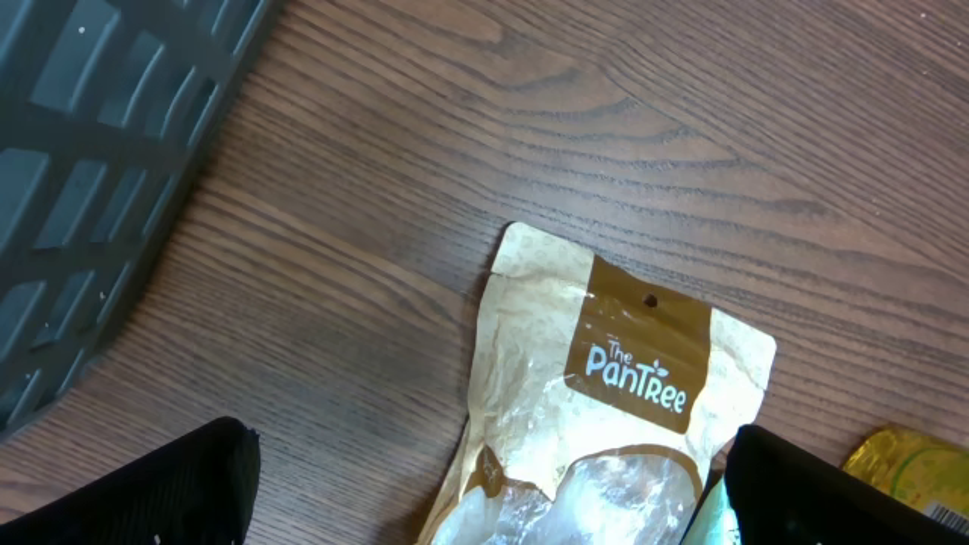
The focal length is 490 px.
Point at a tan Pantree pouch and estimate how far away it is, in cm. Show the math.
Pixel: (621, 371)
Endpoints: (470, 383), (718, 449)
Size in the image = √((718 − 470)² + (449 − 383)²) = 257 px
Real size ≈ 12.3 cm
Distance = focal length × real size / size in the image = 490 × 12.3 / 257 = 23.5 cm
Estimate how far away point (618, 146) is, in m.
0.238
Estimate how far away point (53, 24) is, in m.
0.110
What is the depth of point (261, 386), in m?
0.232
